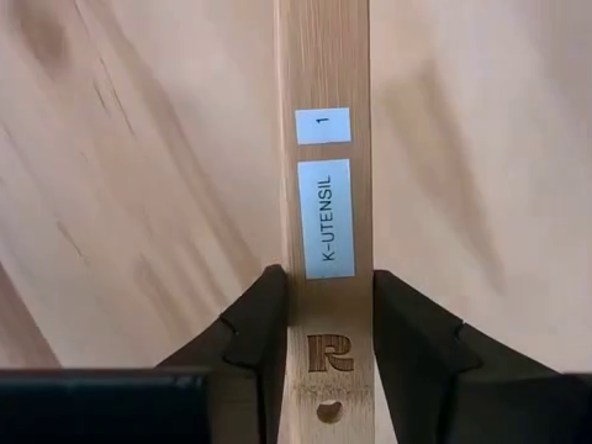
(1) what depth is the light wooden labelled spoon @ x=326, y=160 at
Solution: The light wooden labelled spoon @ x=326, y=160 sits about 9.7 cm away.
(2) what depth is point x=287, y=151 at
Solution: Point x=287, y=151 sits about 9.8 cm away.
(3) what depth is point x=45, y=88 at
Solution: Point x=45, y=88 sits about 17.5 cm away.
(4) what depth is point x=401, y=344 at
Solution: Point x=401, y=344 sits about 7.9 cm away.
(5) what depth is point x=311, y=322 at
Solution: Point x=311, y=322 sits about 9.9 cm away.
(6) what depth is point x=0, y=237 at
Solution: Point x=0, y=237 sits about 17.4 cm away.
